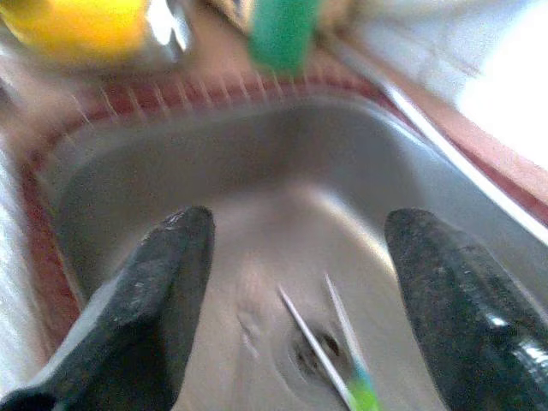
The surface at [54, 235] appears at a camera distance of 16.3 cm.
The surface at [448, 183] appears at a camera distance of 31.6 cm.
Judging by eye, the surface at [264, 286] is 35.4 cm from the camera.
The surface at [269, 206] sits 41.2 cm from the camera.
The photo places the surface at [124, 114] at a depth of 25.3 cm.
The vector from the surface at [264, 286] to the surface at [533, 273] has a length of 23.7 cm.
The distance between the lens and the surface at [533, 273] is 28.2 cm.
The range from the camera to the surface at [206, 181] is 34.6 cm.
